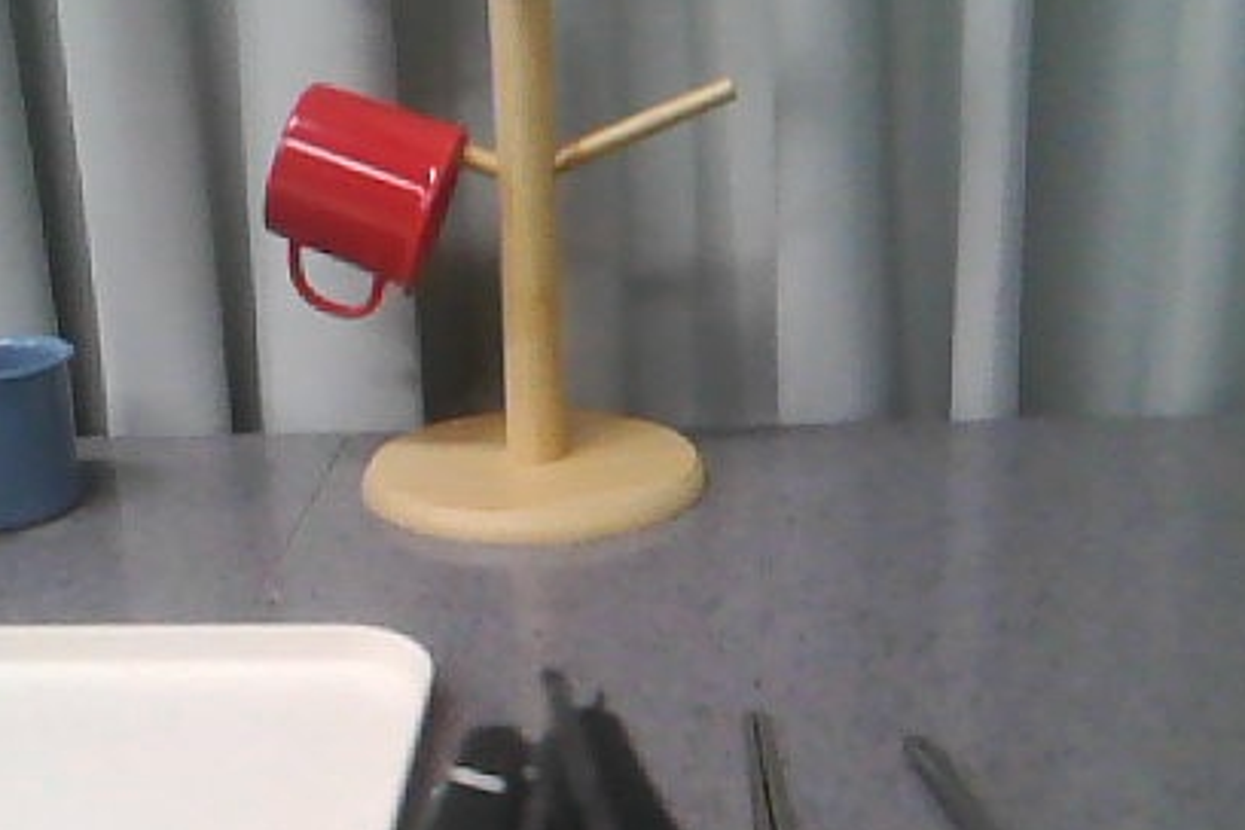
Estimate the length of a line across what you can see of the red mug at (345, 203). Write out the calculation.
Actual size: about 7.1 cm
Endpoints: (270, 179), (438, 233)
Apparent size = sqrt((438 - 270)^2 + (233 - 179)^2) = 176 px
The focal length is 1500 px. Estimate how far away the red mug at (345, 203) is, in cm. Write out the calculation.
Depth = focal length * actual size / apparent size = 1500 * 7.1 / 176 = 60.5 cm
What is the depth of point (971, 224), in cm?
70.1
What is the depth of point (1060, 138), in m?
0.704
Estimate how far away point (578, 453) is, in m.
0.663
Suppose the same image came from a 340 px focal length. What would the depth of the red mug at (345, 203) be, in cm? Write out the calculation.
Depth = focal length * actual size / apparent size = 340 * 7.1 / 176 = 13.7 cm
